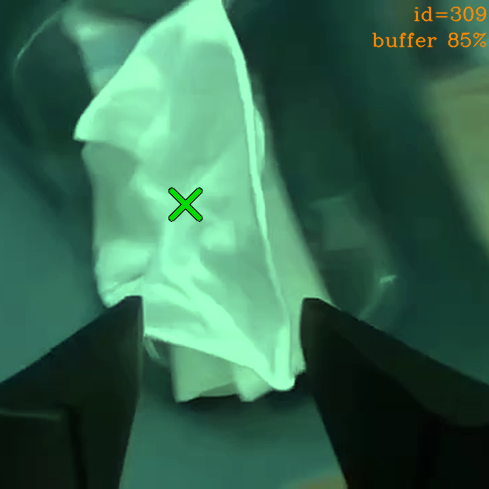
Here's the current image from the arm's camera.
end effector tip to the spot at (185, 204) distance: 9 cm
